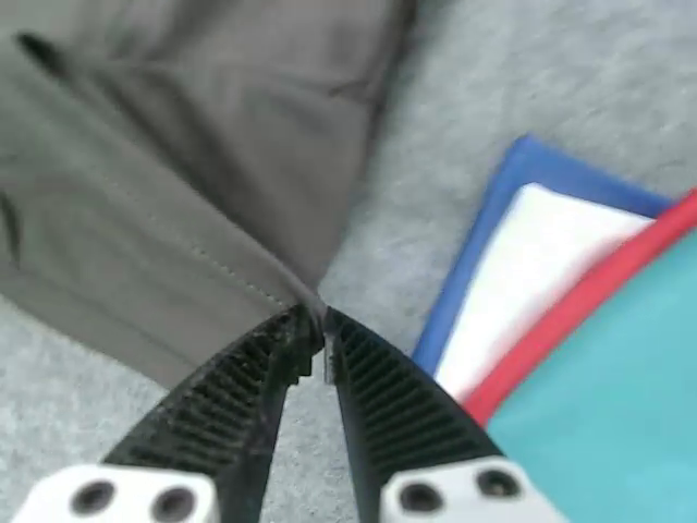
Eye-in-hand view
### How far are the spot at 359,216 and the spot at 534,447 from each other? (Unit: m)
0.10

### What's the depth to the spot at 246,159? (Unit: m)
0.17

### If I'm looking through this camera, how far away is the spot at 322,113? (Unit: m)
0.17

